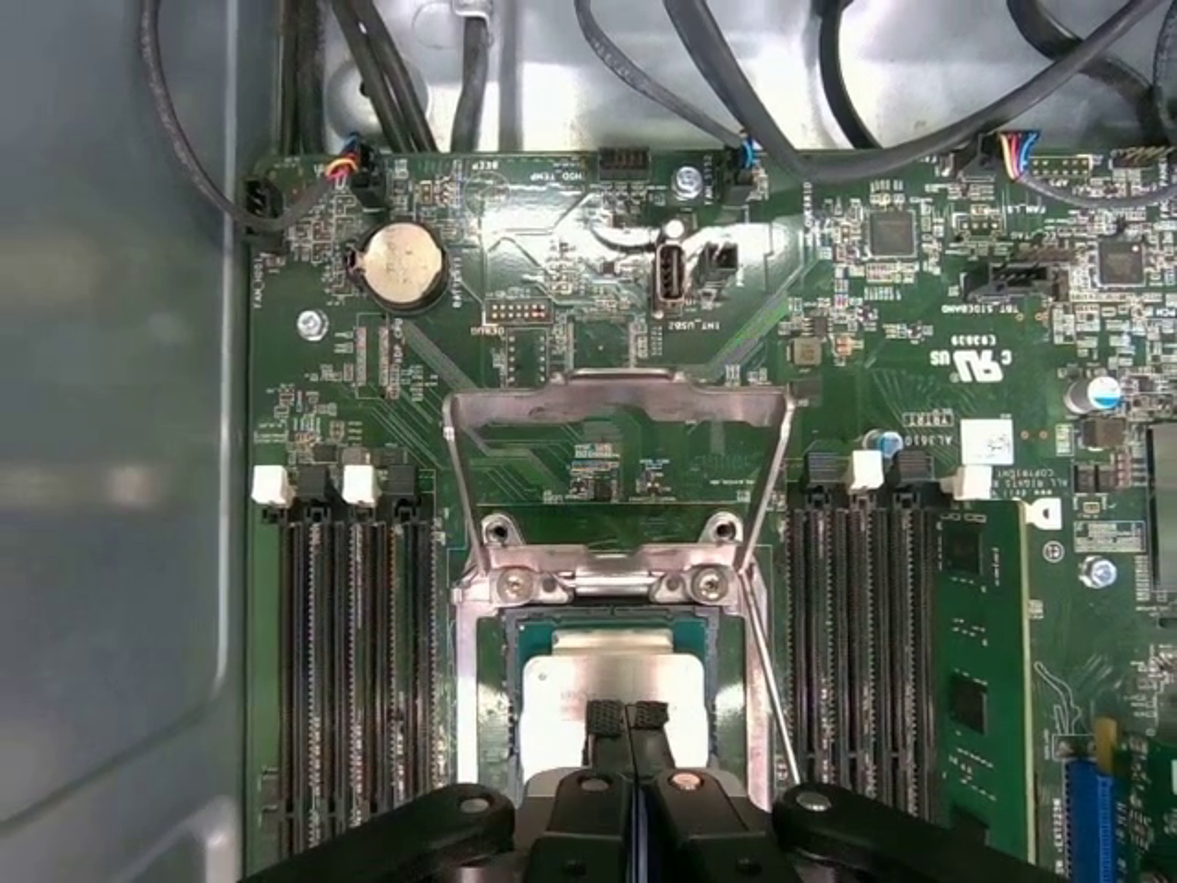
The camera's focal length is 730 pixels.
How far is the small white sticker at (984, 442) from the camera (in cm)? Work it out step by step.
Real size: about 1.3 cm
Edges: (960, 442), (1012, 442)
Apparent size = 1012 - 960 = 52 px
Depth = focal length * real size / apparent size = 730 * 1.3 / 52 = 18.2 cm
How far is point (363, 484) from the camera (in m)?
0.16
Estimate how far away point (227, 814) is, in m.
0.17
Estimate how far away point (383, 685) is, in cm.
17.6
